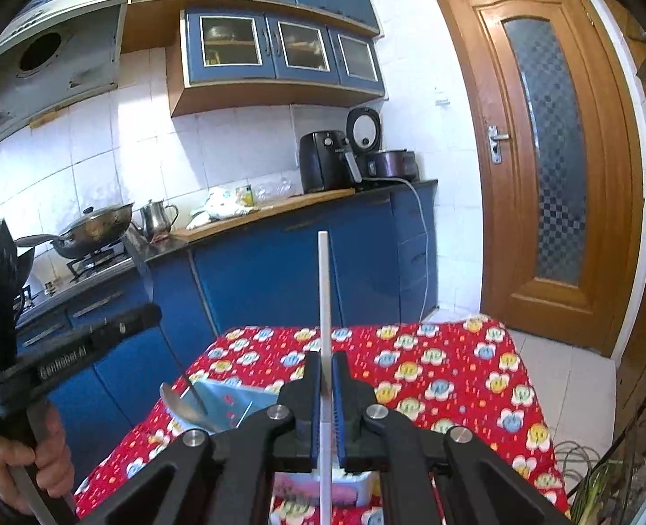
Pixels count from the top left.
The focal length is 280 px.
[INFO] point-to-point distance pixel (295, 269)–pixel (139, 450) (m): 0.691
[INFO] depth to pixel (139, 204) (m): 0.942
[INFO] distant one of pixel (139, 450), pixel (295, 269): pixel (295, 269)
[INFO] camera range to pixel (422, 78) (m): 1.159
